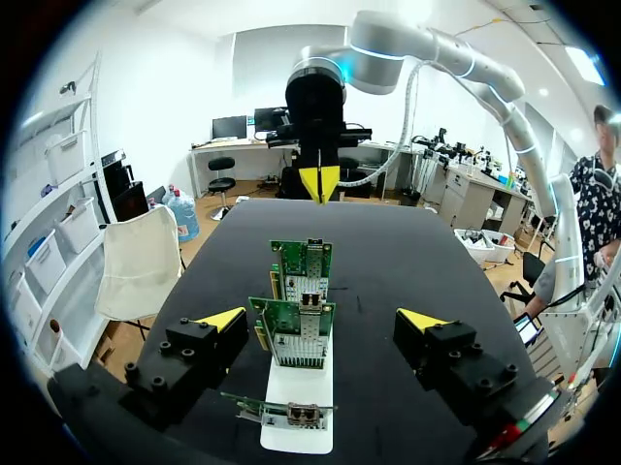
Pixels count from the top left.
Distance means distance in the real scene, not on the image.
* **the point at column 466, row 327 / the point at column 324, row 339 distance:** 129 mm.
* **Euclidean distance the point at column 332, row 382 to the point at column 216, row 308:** 215 mm.
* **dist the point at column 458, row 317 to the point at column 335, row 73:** 430 mm.
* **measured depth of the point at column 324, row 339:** 166 mm.
